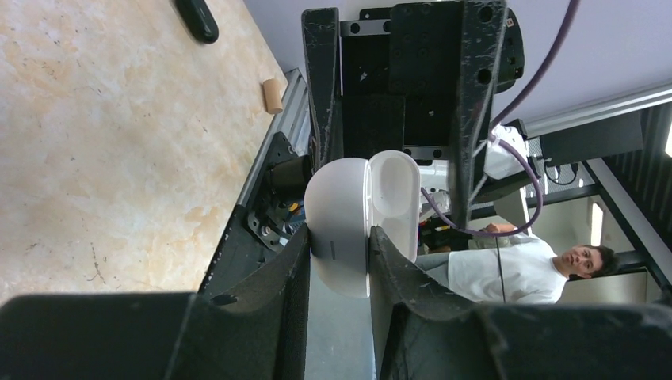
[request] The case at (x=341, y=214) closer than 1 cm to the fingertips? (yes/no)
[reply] no
